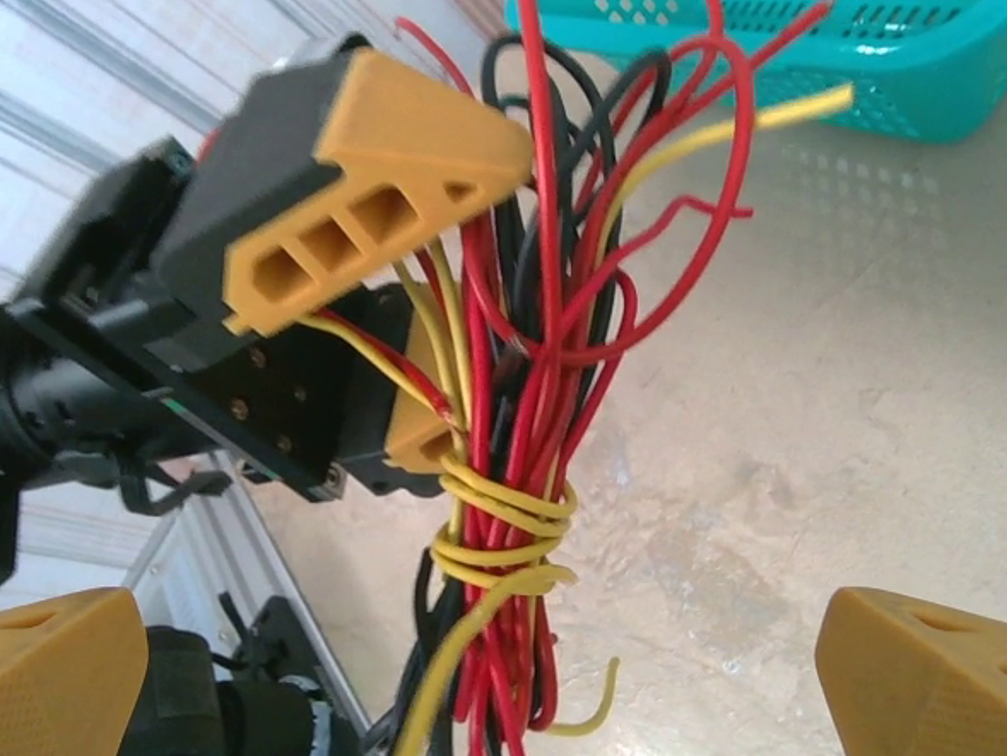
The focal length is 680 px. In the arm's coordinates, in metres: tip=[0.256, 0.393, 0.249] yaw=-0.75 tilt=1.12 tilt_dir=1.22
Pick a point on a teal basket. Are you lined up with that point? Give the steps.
Teal basket: pixel (924, 38)
Spot straight below the gripper: (870, 699)
Error right in the image ≈ 0.087 m
Error up in the image ≈ 0.184 m
Image right, in the arm's axes = (cos(yaw), sin(yaw)) = (cos(-0.75), sin(-0.75)) = (0.732, -0.682)
Image up, in the arm's axes = (-sin(yaw), cos(yaw)) = (0.682, 0.732)
Move = error right * image right + error up * image up = 0.087 * (0.732, -0.682) + 0.184 * (0.682, 0.732) = (0.189, 0.075) m
Goal = tip + move = (0.256, 0.393) + (0.189, 0.075) = (0.445, 0.468) m
Length of the move = sqrt(0.189^2 + 0.075^2) = 0.203 m
Lined up (within 0.02 m)? 0.203 >= 0.02, so no
